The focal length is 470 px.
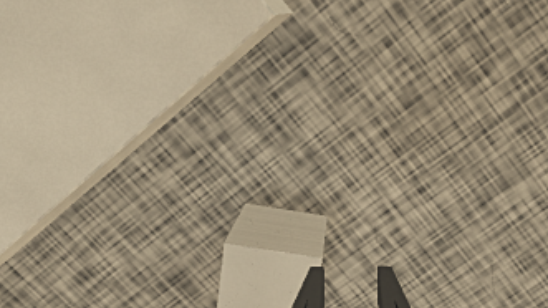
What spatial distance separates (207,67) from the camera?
0.481ft

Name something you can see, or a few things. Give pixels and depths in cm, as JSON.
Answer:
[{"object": "box", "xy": [5, 33], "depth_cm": 15.4}, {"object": "cube", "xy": [267, 267], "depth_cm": 17.4}]

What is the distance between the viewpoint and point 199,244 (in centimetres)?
21.6

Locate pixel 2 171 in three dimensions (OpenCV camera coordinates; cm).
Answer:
(-8.5, 0.5, 16.8)

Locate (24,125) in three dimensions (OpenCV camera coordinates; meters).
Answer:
(-0.076, -0.010, 0.162)

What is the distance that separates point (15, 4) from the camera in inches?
5.92

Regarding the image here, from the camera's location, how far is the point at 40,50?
15.4 centimetres

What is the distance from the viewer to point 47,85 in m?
0.157

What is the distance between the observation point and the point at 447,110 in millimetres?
181

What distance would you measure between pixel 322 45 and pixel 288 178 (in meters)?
0.057

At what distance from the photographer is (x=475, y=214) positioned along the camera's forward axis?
0.192 m

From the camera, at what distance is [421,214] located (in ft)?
0.642

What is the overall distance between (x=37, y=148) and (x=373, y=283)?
0.140 meters
